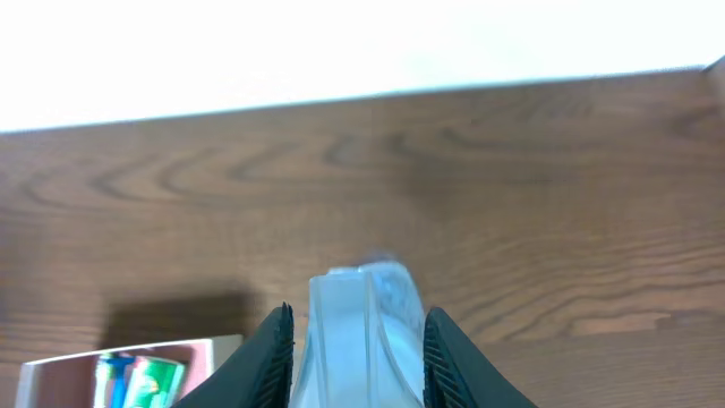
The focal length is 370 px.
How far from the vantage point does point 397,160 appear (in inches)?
20.20

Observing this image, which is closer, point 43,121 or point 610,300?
point 610,300

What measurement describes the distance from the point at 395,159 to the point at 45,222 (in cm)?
50.4

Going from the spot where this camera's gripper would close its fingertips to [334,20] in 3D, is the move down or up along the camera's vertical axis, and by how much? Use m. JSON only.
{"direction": "up", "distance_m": 0.226}

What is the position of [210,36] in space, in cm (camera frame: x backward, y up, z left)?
(-39.1, 17.7, 15.9)

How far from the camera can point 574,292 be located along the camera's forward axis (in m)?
0.449

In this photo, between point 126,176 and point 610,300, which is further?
point 126,176

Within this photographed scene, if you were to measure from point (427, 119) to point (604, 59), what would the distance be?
25.2 centimetres

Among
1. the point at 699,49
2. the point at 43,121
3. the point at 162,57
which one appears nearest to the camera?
the point at 162,57

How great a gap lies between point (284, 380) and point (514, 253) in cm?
44.1

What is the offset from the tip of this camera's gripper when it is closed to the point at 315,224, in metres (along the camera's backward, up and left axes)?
(-0.398, 0.004, 0.058)

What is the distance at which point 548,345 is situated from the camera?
43.3 centimetres

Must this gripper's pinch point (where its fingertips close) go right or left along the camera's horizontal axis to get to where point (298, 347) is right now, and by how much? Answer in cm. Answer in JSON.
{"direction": "left", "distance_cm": 7.4}

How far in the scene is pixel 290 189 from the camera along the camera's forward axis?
51.0 centimetres

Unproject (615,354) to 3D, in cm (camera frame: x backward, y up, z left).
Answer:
(-42.6, -17.8, -30.1)

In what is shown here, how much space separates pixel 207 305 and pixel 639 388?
52.3 cm

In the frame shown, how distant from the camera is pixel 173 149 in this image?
1.765ft

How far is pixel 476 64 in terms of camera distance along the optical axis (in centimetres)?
48.7

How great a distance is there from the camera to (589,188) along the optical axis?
1.595 ft

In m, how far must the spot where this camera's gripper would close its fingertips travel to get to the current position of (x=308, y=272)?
0.390

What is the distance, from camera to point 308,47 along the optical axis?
1.378 ft

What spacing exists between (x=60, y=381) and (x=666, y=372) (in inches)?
26.90

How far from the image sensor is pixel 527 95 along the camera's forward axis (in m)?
0.531

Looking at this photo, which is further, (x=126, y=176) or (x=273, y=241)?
(x=126, y=176)

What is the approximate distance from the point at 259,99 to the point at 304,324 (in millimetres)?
316

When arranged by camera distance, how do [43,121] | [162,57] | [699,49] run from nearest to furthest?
[162,57]
[699,49]
[43,121]

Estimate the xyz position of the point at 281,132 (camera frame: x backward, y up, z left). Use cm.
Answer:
(-53.6, 10.2, 11.3)
